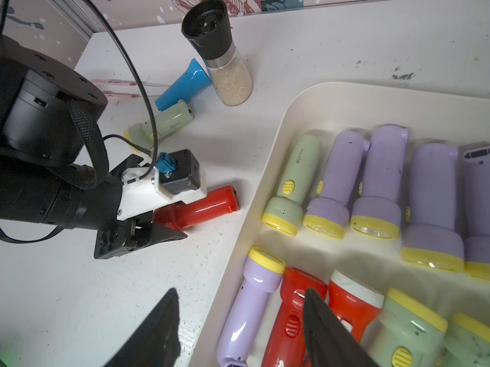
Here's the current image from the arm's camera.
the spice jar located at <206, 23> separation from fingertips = 30 cm
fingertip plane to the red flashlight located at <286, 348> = 5 cm
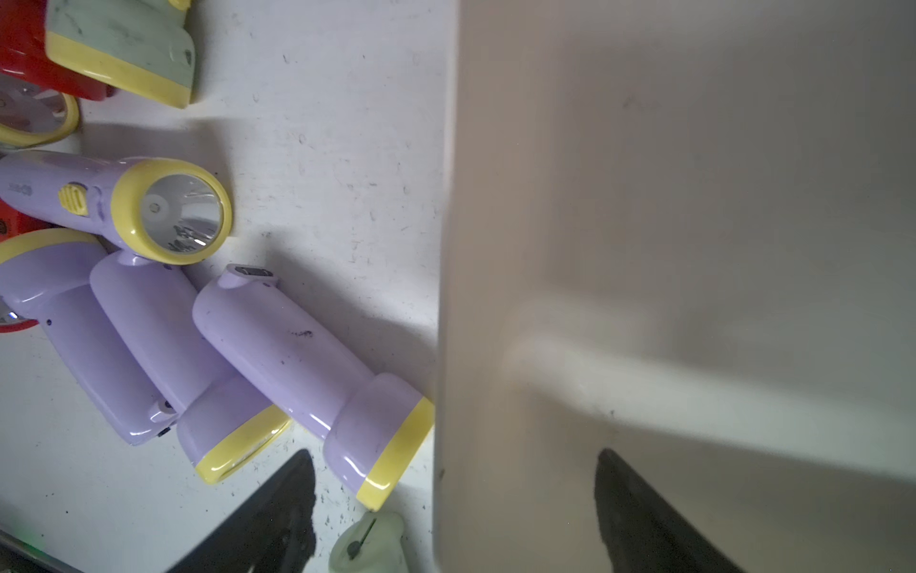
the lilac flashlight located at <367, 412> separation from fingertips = 5 cm
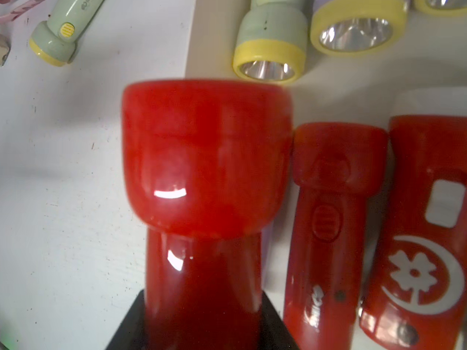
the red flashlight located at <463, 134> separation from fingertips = 12 cm
